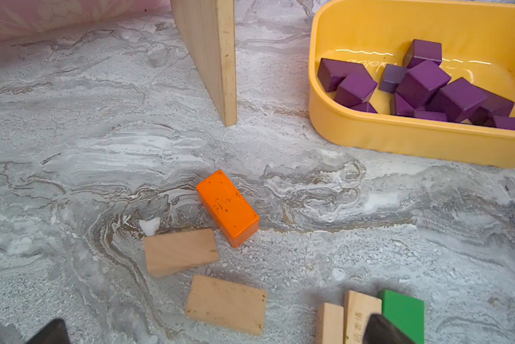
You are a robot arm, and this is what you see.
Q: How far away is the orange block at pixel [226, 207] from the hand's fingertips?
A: Roughly 0.17m
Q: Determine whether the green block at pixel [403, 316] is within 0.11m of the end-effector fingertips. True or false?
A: False
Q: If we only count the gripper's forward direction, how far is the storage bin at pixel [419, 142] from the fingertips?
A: Roughly 0.19m
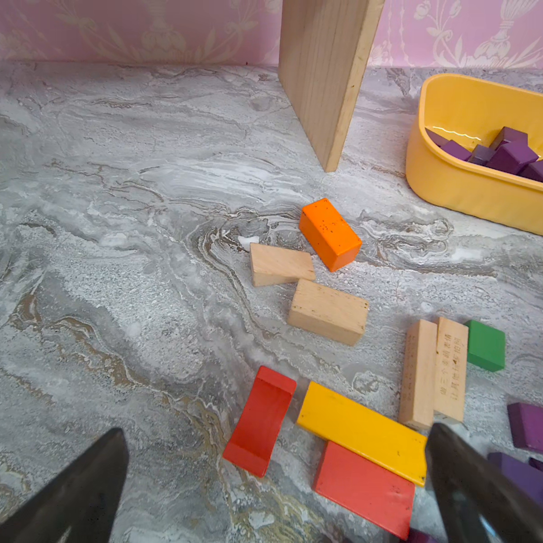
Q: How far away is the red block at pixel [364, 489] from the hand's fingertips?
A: Roughly 0.14m
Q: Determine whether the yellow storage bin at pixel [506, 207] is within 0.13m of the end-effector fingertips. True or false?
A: False
